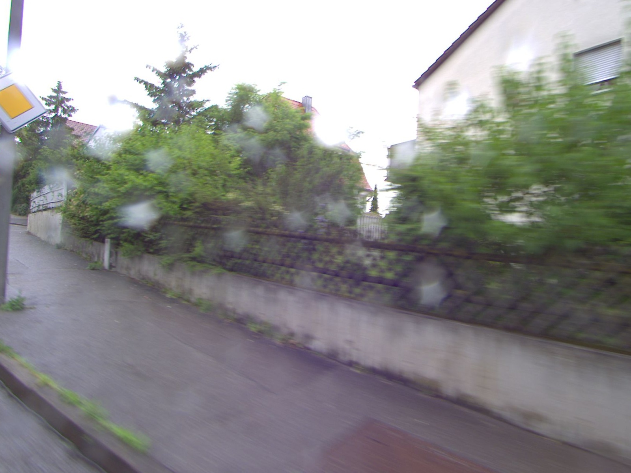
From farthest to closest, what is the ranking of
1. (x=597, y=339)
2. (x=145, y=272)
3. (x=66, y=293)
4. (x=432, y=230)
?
(x=145, y=272), (x=66, y=293), (x=432, y=230), (x=597, y=339)

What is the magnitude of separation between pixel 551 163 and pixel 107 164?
9.88m

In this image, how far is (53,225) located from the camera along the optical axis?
1388 centimetres

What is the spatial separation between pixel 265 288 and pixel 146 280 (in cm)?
380

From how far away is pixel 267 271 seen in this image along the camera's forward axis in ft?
17.9

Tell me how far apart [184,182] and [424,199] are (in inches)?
221

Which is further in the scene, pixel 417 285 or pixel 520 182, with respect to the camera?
pixel 417 285

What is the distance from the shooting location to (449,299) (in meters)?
3.73

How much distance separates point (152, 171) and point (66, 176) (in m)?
6.78

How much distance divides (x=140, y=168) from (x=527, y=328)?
8.31m

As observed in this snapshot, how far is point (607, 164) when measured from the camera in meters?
3.14

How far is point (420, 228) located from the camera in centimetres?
458

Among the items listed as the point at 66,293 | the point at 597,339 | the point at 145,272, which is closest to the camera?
the point at 597,339

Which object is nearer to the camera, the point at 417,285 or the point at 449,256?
the point at 449,256

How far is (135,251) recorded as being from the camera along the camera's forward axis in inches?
328

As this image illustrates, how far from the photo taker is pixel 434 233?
4.44 m

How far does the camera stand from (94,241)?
10668 mm

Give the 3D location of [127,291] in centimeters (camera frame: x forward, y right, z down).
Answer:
(735, -353, 101)

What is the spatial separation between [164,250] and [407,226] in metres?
4.76

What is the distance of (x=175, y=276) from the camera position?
7.11m

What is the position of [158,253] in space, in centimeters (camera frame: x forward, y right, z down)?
(781, -312, 33)

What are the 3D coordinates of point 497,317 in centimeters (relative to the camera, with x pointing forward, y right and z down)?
(342, 162, 70)

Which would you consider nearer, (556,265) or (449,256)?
(556,265)
